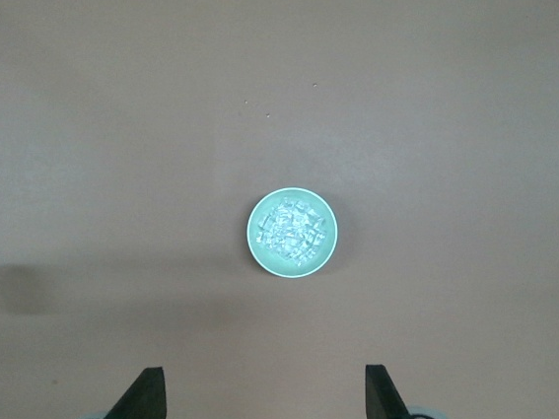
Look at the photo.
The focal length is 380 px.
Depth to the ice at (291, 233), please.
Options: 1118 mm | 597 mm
597 mm
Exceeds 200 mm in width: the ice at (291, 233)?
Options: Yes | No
No
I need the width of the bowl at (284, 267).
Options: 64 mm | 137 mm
137 mm
